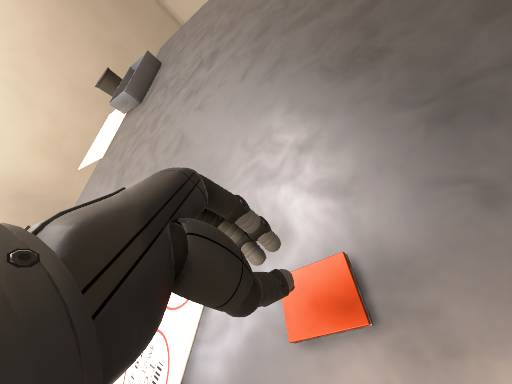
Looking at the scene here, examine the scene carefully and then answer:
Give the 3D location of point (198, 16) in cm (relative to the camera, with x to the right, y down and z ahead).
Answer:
(-22.7, -69.3, 95.5)

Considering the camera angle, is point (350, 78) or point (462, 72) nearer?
point (462, 72)

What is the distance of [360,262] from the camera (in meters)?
0.179

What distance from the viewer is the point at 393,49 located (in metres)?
0.246

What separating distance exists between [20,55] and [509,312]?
2.125m

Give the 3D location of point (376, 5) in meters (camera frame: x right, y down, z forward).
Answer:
(0.145, -0.225, 0.292)

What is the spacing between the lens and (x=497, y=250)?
13.5cm

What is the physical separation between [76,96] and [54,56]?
0.247m

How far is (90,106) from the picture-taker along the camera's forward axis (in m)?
1.629

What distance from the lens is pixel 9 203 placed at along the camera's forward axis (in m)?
1.320

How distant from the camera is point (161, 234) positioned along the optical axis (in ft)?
0.222

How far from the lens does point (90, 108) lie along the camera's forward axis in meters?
1.628

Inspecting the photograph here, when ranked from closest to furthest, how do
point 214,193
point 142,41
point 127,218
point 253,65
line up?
point 127,218 < point 214,193 < point 253,65 < point 142,41

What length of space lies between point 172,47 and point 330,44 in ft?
3.094

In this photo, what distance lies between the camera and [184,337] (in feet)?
0.845

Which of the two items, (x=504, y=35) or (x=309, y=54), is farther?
(x=309, y=54)

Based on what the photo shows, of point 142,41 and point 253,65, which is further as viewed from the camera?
point 142,41

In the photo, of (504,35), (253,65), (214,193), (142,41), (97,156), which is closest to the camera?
(214,193)

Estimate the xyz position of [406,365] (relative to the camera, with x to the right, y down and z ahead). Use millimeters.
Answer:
(87, 100, 139)

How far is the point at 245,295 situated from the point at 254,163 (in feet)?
0.775

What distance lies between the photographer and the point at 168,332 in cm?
27.7

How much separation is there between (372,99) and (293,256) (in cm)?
16.9

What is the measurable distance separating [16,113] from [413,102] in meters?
1.916
